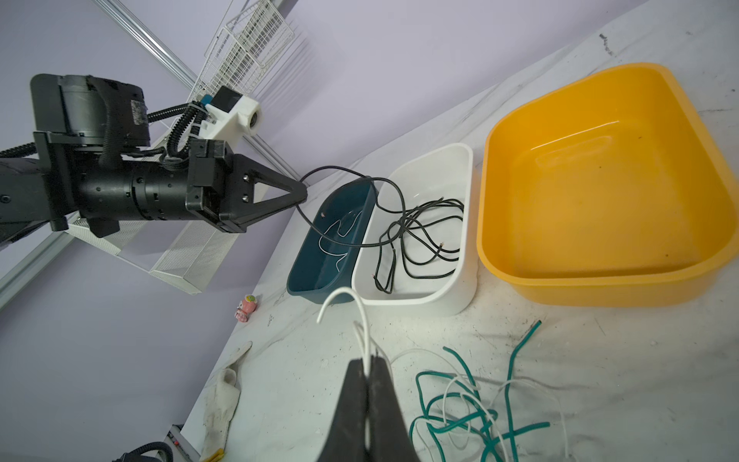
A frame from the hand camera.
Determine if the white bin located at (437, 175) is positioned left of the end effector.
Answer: no
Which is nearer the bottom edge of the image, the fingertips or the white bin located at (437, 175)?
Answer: the fingertips
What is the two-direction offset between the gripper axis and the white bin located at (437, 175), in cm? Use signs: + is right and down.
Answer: 12.8, 4.3
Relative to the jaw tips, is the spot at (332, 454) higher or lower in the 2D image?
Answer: lower
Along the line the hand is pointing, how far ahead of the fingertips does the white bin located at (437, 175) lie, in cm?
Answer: 36.4
